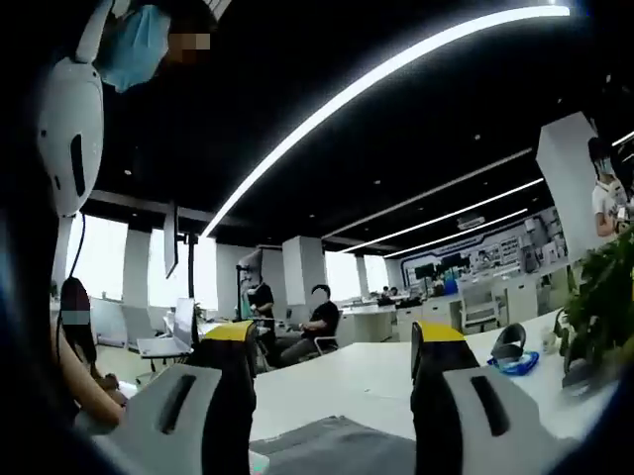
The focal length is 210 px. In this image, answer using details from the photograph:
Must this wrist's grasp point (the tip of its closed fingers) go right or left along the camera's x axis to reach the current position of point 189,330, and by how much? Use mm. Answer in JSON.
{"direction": "left", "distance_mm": 606}

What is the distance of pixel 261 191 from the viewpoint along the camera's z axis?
129.01 inches

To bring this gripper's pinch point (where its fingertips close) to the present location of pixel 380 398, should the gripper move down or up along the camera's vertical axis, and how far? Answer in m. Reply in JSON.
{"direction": "down", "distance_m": 0.439}

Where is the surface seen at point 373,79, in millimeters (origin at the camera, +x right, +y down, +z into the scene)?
(345, -1159, 1272)

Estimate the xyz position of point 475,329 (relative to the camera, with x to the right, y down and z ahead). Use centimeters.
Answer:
(200.0, 134.4, 208.8)

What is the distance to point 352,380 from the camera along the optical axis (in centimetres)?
62.7

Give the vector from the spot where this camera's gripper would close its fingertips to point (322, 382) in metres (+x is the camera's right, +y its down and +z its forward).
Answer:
(-0.036, 0.519, 0.509)

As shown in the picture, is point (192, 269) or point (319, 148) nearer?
point (192, 269)

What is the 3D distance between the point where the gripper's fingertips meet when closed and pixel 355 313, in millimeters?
3375

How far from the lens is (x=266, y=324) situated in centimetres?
236.1

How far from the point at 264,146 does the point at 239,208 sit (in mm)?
1656

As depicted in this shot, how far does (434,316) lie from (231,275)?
4115mm

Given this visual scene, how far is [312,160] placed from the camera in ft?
9.095

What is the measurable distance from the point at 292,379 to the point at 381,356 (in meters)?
0.442

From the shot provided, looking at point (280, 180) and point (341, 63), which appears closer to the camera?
point (341, 63)

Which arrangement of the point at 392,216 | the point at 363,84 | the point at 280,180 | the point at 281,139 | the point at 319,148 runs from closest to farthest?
the point at 363,84
the point at 281,139
the point at 319,148
the point at 280,180
the point at 392,216

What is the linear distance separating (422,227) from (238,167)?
176.39 inches

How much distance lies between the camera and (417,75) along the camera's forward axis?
59.88 inches

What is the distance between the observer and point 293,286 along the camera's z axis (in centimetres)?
445.9

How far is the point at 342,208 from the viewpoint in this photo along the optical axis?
13.273ft

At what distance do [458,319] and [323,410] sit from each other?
2598 mm

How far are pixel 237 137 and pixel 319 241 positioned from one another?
337.1cm

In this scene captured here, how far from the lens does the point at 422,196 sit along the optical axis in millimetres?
3707

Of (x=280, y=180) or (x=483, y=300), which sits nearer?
(x=483, y=300)

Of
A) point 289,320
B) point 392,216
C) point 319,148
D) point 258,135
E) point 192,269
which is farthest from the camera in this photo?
point 392,216

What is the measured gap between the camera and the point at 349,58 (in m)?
1.397

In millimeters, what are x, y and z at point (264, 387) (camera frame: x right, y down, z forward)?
(-243, 588, 591)
